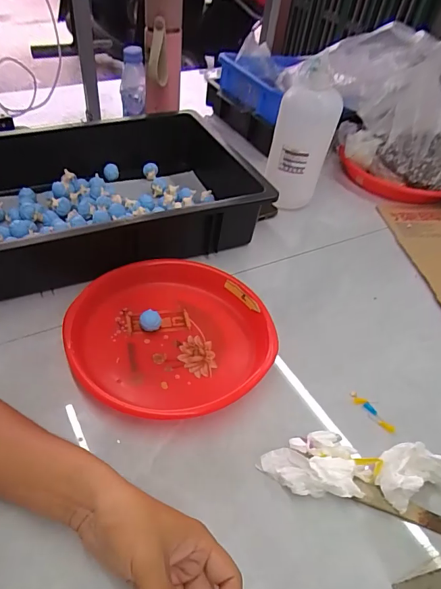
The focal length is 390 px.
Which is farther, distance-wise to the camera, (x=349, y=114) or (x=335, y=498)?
(x=349, y=114)

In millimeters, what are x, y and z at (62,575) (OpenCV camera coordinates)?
(-136, 242, 287)

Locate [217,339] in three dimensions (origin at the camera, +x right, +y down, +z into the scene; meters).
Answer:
(-0.006, 0.063, 0.517)

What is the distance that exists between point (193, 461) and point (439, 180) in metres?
0.690

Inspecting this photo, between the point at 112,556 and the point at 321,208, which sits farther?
the point at 321,208

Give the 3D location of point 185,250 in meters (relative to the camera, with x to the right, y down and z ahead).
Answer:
(-0.057, -0.059, 0.610)

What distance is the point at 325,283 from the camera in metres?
0.633

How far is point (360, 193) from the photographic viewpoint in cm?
82.8

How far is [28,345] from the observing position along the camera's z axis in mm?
471

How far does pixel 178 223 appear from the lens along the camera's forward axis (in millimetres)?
565

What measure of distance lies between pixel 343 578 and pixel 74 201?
2.087ft

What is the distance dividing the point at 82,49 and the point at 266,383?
72.9 centimetres

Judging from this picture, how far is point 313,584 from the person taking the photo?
1.036ft

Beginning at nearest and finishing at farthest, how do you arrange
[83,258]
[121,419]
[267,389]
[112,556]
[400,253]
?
[112,556]
[121,419]
[267,389]
[83,258]
[400,253]

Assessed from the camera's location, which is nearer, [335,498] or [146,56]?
[335,498]

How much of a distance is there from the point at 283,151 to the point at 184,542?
0.602 meters

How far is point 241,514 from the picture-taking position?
351mm

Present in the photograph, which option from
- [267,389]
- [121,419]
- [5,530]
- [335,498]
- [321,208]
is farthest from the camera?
[321,208]

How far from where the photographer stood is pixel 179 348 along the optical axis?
497 millimetres

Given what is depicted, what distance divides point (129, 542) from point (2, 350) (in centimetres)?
31.6

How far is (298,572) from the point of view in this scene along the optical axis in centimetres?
32.1

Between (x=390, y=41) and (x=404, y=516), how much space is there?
3.041 feet

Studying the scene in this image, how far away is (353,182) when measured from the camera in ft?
2.758
